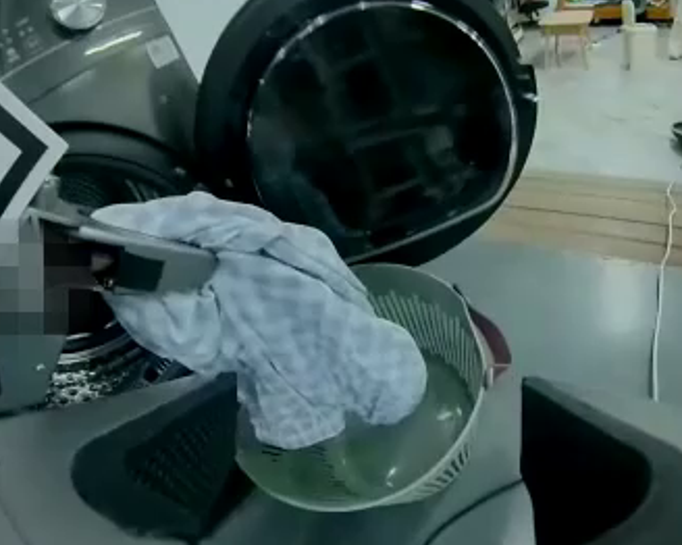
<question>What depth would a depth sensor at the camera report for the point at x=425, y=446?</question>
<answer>0.538 m</answer>
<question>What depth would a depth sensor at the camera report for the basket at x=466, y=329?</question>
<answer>0.398 m</answer>
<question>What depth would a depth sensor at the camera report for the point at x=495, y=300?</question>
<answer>0.667 m</answer>
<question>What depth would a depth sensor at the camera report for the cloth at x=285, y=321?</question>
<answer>0.225 m</answer>
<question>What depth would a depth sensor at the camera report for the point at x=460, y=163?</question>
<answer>0.386 m</answer>
